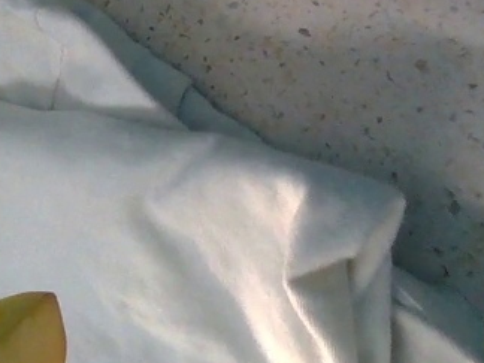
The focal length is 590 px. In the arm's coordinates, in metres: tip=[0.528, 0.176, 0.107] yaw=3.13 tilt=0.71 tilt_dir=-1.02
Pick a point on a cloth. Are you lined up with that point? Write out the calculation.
Cloth: pixel (215, 263)
Going straight down, the gripper lands at: (362, 273)
Offset right in the picture ≈ -0.044 m
Offset up in the picture ≈ -0.001 m
Picture right, in the arm's axes = (cos(yaw), sin(yaw)) = (cos(3.13), sin(3.13)) = (-1.000, 0.012)
Picture up, in the arm's axes = (-sin(yaw), cos(yaw)) = (-0.012, -1.000)
Move = offset right × picture right + offset up × picture up = -0.044 × (-1.000, 0.012) + (-0.001) × (-0.012, -1.000) = (0.044, 0.000) m
Goal = tip + move = (0.528, 0.176) + (0.044, 0.000) = (0.572, 0.176) m
Length of the move = √(0.044² + 0.000²) = 0.044 m
Lined up (within 0.02 m)? 0.044 ≥ 0.02, so no
